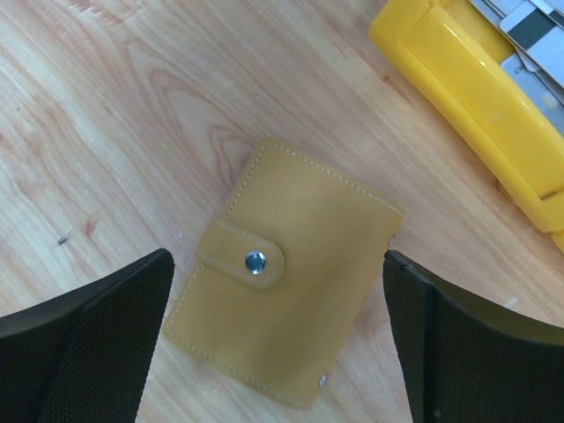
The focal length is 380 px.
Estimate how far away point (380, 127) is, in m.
0.192
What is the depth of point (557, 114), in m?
0.184
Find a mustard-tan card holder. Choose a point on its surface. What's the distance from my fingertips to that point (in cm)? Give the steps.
Where the fingertips would meet: pixel (277, 259), depth ≈ 14.9 cm
Mustard-tan card holder: pixel (261, 317), depth ≈ 16.8 cm
Ahead = object depth − fingertip depth = 16.8 − 14.9 = 1.9 cm
Right of the fingertips ≈ -0.8 cm
Down from the fingertips ≈ 2.8 cm
Total distance = √(ahead² + right² + down²) = √(1.9² + (-0.8)² + 2.8²) = 3.5 cm
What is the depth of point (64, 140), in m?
0.192
